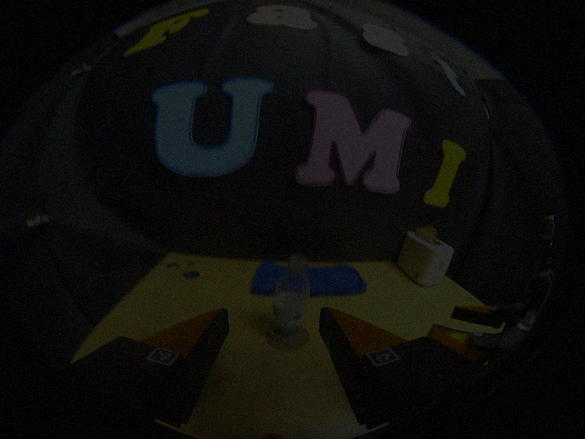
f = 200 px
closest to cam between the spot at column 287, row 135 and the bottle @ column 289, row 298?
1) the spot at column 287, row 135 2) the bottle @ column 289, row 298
2

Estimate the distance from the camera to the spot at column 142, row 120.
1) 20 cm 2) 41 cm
2

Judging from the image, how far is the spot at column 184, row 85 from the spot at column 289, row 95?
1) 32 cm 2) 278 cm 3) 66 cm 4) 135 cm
1

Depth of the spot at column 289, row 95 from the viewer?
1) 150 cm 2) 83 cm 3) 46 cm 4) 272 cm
3

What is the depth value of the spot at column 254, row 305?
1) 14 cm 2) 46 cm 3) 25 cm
2

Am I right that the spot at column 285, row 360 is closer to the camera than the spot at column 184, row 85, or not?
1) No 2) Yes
2

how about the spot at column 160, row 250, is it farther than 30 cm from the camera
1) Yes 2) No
1

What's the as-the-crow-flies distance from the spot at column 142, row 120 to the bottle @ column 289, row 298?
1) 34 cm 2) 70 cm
2

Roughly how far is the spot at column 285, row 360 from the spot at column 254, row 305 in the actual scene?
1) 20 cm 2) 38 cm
1

